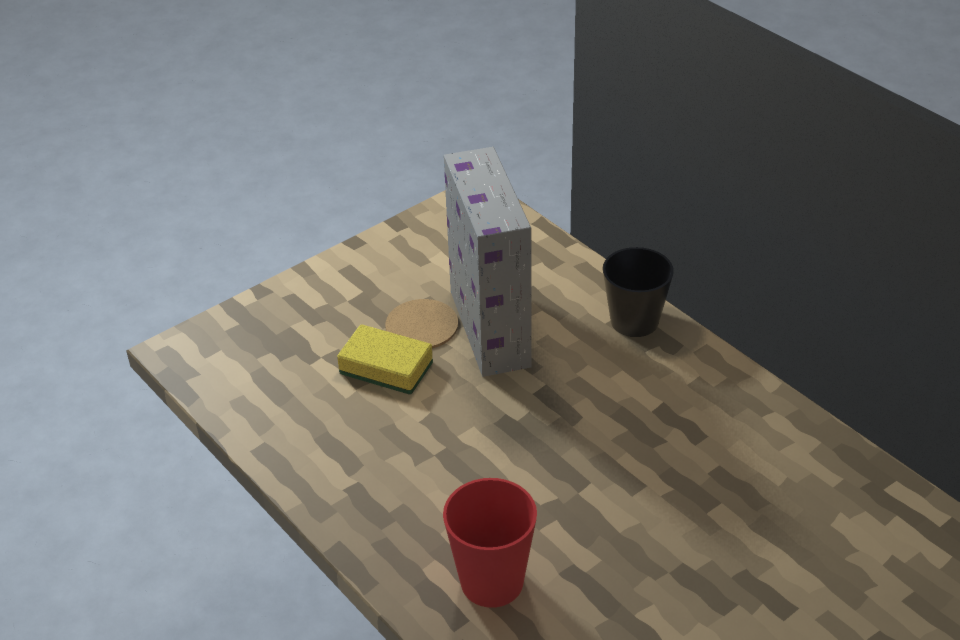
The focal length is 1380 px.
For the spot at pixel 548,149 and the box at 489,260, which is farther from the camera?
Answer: the spot at pixel 548,149
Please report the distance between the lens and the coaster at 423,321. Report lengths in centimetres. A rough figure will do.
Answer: 163 cm
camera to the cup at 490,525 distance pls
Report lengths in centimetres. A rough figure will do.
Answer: 134 cm
